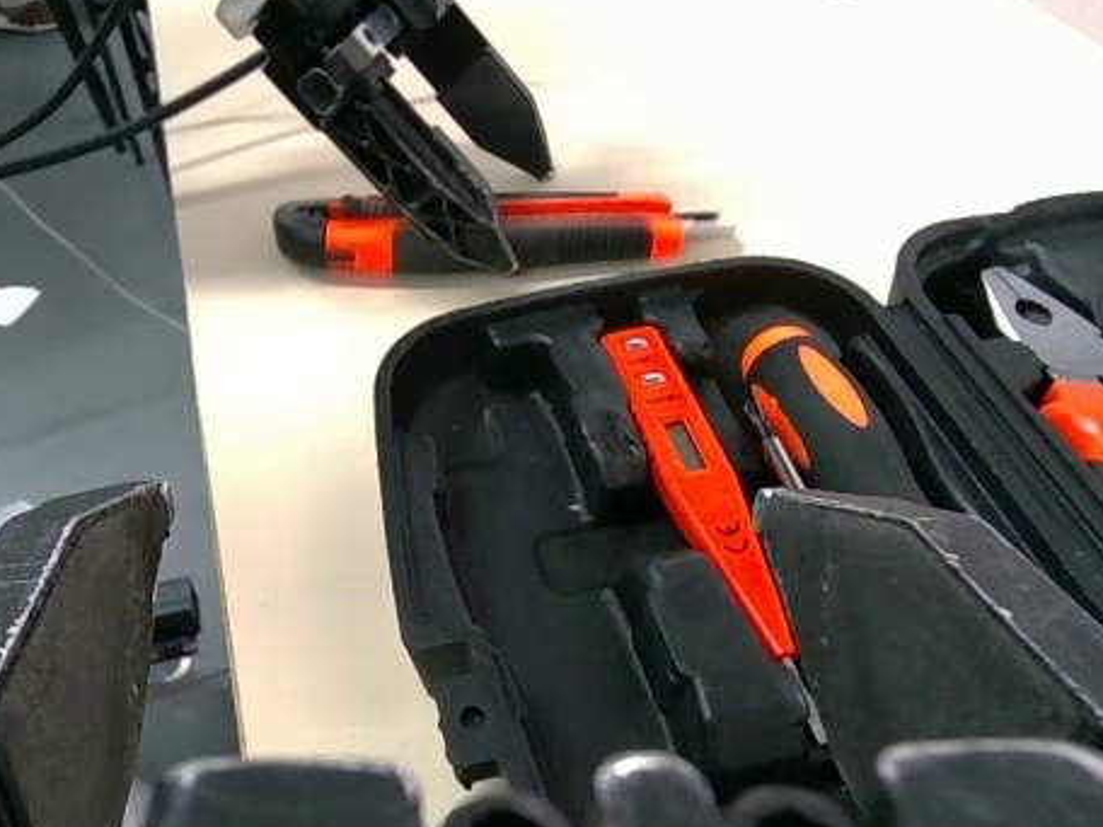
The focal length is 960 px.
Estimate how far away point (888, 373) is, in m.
0.249
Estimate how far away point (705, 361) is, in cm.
26.1
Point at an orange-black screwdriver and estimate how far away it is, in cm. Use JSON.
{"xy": [777, 356], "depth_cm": 25.6}
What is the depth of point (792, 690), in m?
0.196
